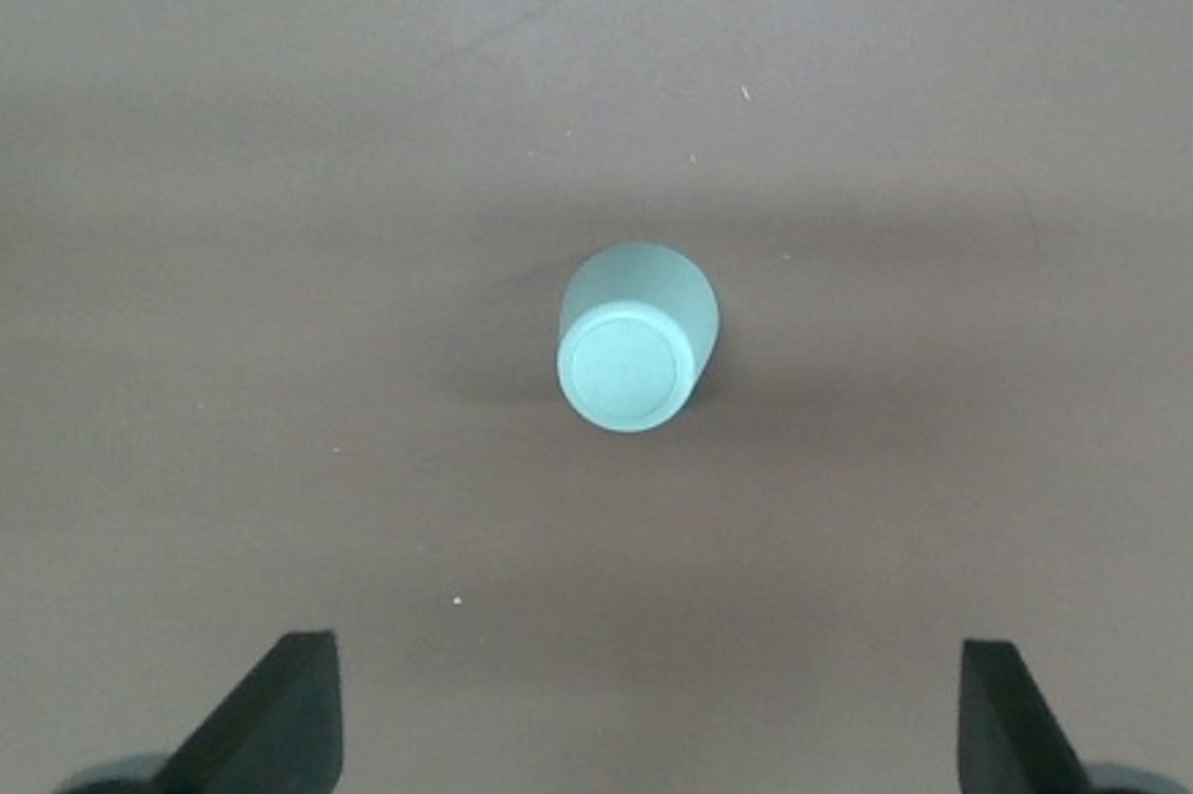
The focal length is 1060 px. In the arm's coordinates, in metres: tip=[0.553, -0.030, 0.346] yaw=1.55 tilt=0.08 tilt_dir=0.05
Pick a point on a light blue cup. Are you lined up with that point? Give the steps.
Light blue cup: at (642, 305)
Spot straight below the gripper: (695, 269)
Error right in the picture ~ -0.020 m
Error up in the picture ~ -0.002 m
Picture right, in the arm's axes = (cos(yaw), sin(yaw)) = (cos(1.55), sin(1.55)) = (0.021, 1.000)
Picture up, in the arm's axes = (-sin(yaw), cos(yaw)) = (-1.000, 0.021)
Move = error right * picture right + error up * picture up = -0.020 * (0.021, 1.000) + (-0.002) * (-1.000, 0.021) = (0.002, -0.020) m
Target = tip + move = (0.553, -0.030) + (0.002, -0.020) = (0.555, -0.050) m
Distance to move = sqrt(0.002**2 + (-0.020)**2) = 0.02010 m
Lined up (within 0.02 m)? 0.02010 >= 0.02, so no
